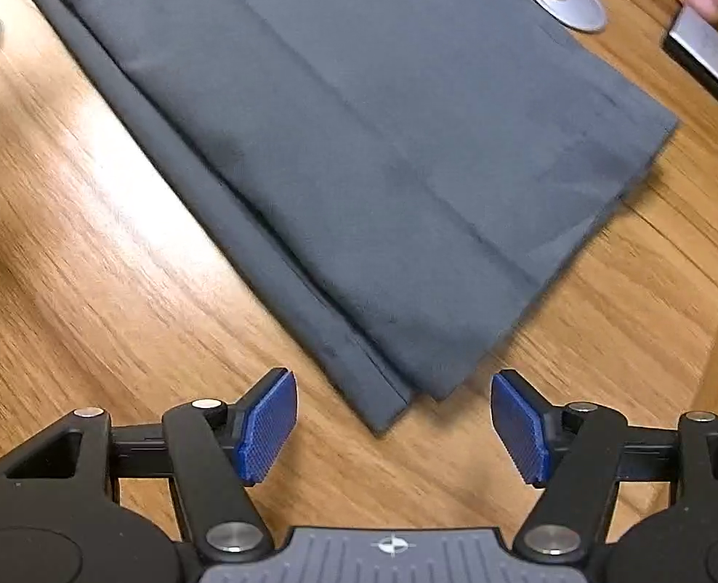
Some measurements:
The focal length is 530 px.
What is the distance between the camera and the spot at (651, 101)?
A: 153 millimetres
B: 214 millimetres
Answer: B
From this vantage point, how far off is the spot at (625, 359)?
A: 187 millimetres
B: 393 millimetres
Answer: A
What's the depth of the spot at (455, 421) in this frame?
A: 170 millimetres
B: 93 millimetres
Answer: A
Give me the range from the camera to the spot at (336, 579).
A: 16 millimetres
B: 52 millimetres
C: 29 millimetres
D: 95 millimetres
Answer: B
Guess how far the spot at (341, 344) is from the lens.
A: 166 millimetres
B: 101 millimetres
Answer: A
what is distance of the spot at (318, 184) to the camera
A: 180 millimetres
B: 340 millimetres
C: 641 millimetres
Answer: A
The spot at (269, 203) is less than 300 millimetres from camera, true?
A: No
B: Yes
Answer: B
